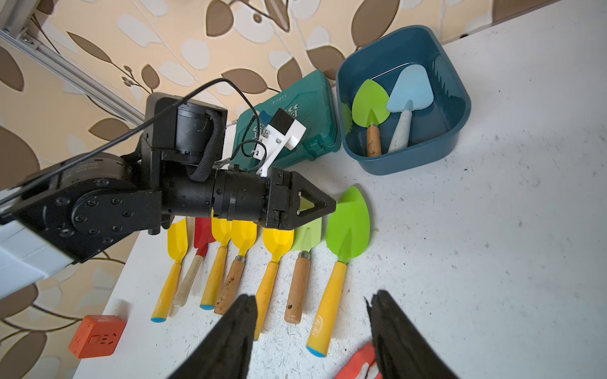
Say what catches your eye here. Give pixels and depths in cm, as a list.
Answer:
- storage box [407,160]: 29.2 cm
- wooden handle [374,141]: 34.1 cm

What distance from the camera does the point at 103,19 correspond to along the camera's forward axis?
1.529 ft

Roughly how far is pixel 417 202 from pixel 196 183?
0.922 ft

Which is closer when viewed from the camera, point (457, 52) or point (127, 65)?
point (457, 52)

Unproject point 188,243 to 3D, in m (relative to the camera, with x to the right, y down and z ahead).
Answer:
(-0.279, 0.127, 0.494)

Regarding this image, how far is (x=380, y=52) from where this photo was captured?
39.2cm

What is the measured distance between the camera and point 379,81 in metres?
0.420

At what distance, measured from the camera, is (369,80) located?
16.39 inches

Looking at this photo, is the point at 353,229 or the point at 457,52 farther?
the point at 457,52

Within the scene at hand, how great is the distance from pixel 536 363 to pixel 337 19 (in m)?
0.514

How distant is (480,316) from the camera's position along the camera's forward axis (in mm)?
220

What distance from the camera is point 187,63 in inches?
20.74

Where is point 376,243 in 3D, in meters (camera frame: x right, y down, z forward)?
(0.096, 0.077, 0.299)

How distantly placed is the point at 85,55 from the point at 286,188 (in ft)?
2.305

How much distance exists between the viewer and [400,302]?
257mm

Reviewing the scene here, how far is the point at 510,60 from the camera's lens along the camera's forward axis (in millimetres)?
322

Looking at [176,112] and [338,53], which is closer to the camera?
[176,112]

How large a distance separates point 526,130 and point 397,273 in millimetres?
237
